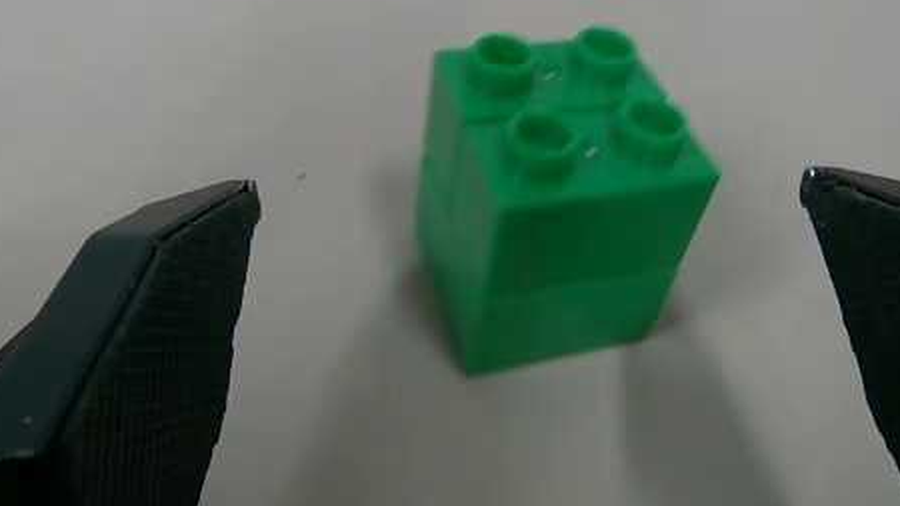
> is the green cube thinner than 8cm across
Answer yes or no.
yes
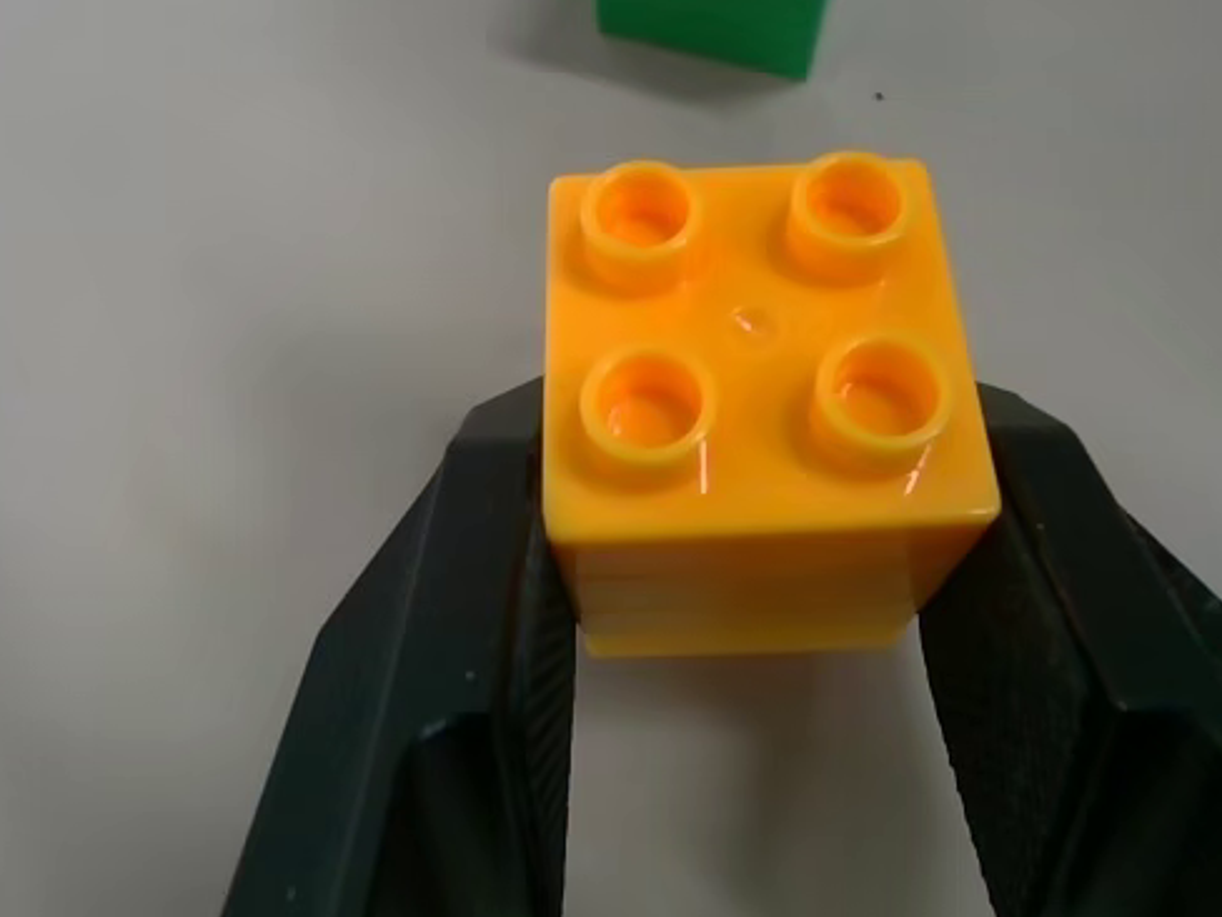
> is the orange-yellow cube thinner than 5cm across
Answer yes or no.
yes
